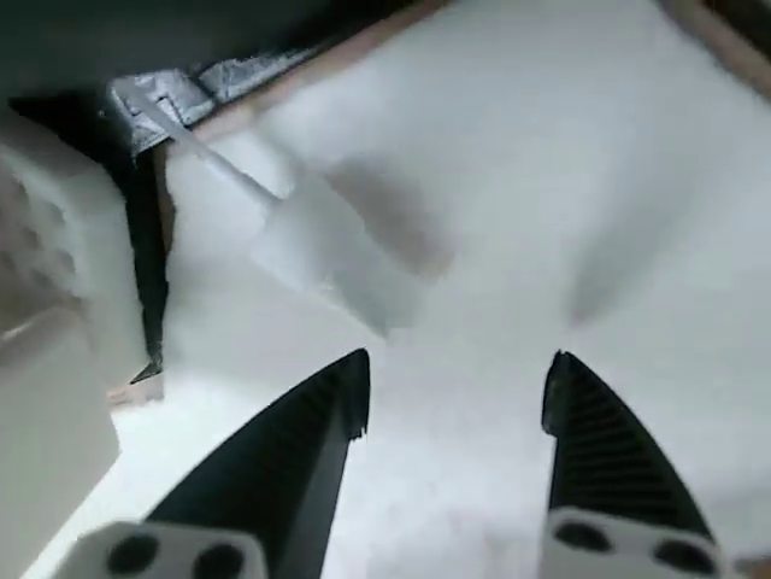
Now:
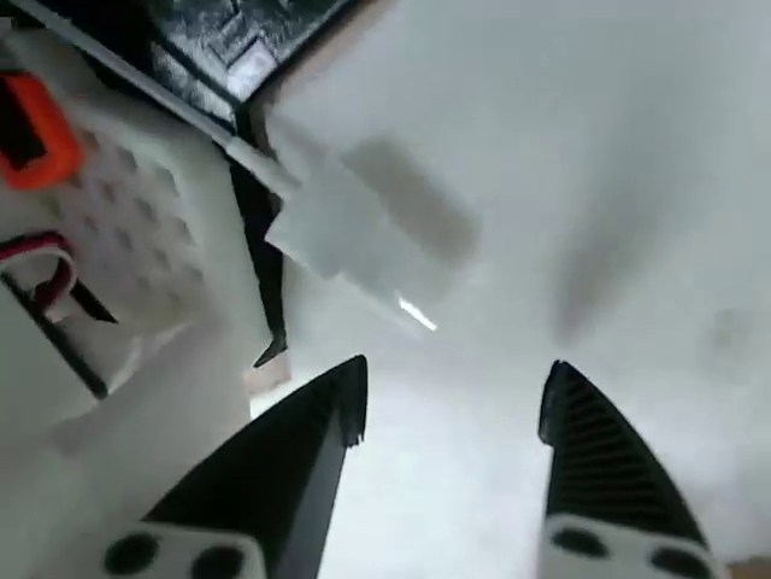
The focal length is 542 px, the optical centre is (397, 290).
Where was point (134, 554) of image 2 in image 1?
on the gripper
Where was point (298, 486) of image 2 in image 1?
on the gripper
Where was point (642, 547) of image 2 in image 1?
on the gripper
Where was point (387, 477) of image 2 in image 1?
hidden
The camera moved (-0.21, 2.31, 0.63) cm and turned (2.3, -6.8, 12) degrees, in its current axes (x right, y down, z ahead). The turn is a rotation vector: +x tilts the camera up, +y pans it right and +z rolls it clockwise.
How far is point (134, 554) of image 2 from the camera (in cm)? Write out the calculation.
Match in image 1: it moves with the camera, so can't triangulate
Depth: about 7.1 cm
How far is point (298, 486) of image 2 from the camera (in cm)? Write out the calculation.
Match in image 1: it moves with the camera, so can't triangulate
Depth: about 8.9 cm
